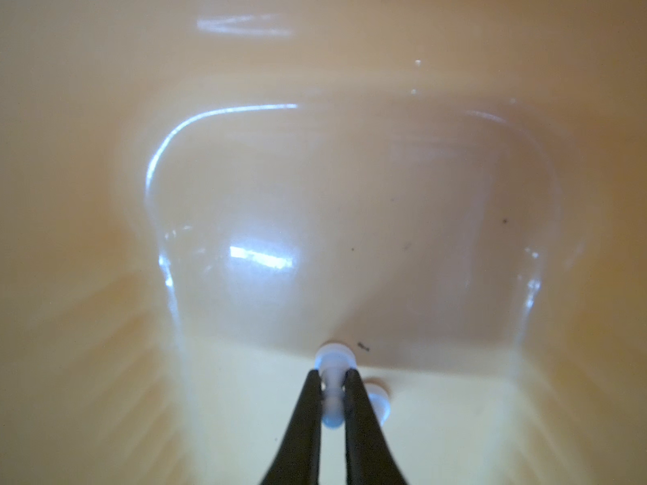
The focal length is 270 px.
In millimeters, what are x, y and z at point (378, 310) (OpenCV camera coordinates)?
(20, 22, 96)

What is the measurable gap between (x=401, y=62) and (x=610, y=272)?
7.6 cm

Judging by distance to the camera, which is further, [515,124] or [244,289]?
[244,289]

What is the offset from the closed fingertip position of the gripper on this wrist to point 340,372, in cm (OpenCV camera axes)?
(0.5, -0.3, 0.3)

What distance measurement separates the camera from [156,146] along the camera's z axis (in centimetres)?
8.2

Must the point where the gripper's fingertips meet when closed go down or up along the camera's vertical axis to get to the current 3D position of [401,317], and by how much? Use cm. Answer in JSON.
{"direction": "up", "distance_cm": 2.2}

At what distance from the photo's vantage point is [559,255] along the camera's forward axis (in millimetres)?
80

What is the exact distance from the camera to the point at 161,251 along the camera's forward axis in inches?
3.82

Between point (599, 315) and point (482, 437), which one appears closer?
point (599, 315)

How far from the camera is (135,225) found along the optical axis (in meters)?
0.091

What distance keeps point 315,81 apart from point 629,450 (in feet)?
0.392

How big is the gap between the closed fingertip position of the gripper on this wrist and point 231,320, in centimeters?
4.2

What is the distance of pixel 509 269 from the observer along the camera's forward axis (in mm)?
85

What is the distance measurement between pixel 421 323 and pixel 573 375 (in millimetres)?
45

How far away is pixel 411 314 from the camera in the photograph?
9.5 centimetres

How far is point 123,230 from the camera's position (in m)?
0.089

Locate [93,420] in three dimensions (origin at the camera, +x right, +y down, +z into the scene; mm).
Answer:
(-72, 52, 90)

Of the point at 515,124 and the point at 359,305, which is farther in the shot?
the point at 359,305

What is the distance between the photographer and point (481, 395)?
105 mm

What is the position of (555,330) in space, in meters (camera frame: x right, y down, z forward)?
(0.073, 0.026, 0.085)

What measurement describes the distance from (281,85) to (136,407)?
0.116 m

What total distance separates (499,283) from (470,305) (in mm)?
11

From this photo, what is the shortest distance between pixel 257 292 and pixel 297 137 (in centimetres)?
5.3

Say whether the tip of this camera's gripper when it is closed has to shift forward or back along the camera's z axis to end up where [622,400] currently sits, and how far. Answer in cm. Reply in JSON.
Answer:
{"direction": "back", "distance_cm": 2.7}

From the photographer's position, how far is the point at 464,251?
8.4 cm
